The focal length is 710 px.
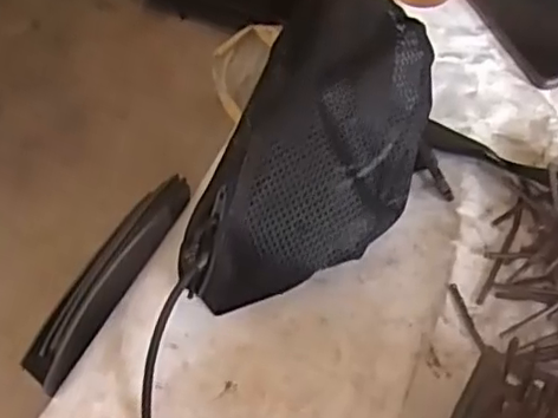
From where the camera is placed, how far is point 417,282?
1.523 feet

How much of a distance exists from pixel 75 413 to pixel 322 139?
0.731 ft

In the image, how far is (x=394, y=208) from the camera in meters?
0.47

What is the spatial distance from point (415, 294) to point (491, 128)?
159mm

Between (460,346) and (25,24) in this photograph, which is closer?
(460,346)

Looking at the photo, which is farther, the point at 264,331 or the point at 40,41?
the point at 40,41

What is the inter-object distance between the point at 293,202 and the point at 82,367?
168mm

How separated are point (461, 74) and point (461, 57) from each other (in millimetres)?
20

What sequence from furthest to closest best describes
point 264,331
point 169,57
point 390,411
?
1. point 169,57
2. point 264,331
3. point 390,411

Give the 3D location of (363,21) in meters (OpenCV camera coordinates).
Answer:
(0.061, -0.135, 0.515)

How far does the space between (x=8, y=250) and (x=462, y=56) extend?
0.92 m

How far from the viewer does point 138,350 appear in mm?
447

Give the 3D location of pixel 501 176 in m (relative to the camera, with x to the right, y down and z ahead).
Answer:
(0.161, -0.023, 0.508)

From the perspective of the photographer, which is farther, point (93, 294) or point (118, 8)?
point (118, 8)

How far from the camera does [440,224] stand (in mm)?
490

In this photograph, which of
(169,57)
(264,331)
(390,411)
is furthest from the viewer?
(169,57)

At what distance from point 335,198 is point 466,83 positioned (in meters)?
0.19

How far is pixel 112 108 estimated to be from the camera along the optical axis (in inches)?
54.48

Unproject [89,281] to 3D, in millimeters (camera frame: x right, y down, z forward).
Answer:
(-122, 47, 467)

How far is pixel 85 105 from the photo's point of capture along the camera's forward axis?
1.39m

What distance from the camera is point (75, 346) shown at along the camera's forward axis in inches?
17.80

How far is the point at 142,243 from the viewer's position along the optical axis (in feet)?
1.61

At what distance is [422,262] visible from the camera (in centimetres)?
47.8
